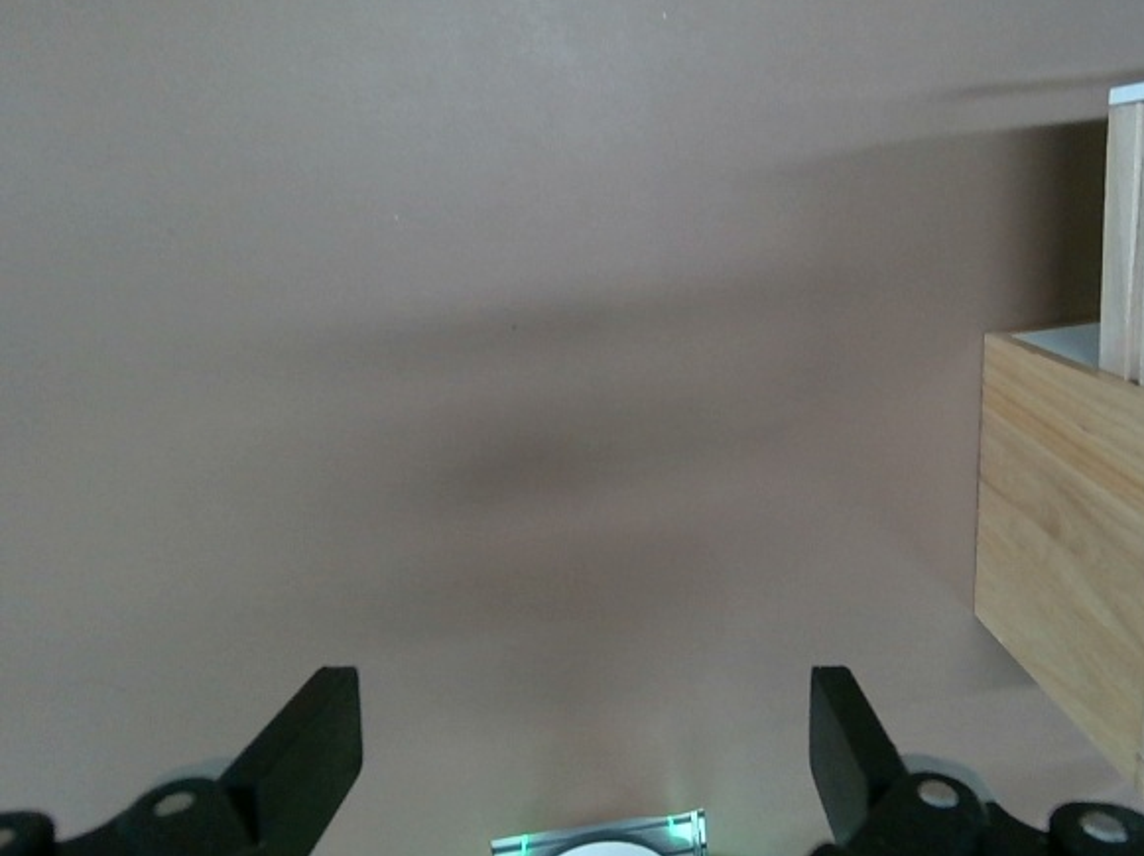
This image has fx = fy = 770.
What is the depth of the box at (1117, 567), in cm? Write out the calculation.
Actual size ≈ 25.3 cm
Edges: (1117, 378), (1117, 766)
Apparent size = 766 - 378 = 388 px
Distance = focal length · actual size / apparent size = 770 · 25.3 / 388 = 50.2 cm
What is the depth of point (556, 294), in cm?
54.4
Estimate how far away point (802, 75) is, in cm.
51.6
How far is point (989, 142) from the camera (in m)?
0.542
